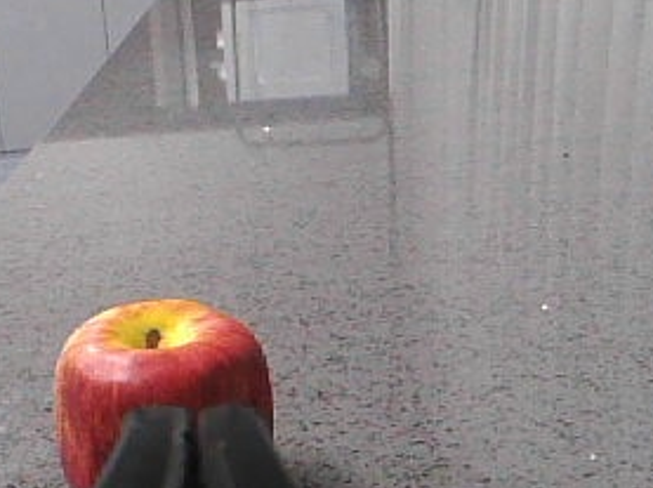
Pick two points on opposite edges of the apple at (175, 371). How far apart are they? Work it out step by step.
Actual size ≈ 6.5 cm
Endpoints: (58, 417), (258, 340)
Size in pixels = √((258 - 58)² + (417 - 340)²) = 214 px
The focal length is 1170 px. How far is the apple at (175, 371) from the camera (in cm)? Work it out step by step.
Depth = focal length · actual size / size in pixels = 1170 · 6.5 / 214 = 35.5 cm
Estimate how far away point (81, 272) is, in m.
0.606
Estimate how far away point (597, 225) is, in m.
0.613
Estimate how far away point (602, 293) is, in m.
0.525
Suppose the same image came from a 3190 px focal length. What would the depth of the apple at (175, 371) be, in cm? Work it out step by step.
Depth = focal length · actual size / size in pixels = 3190 · 6.5 / 214 = 96.9 cm
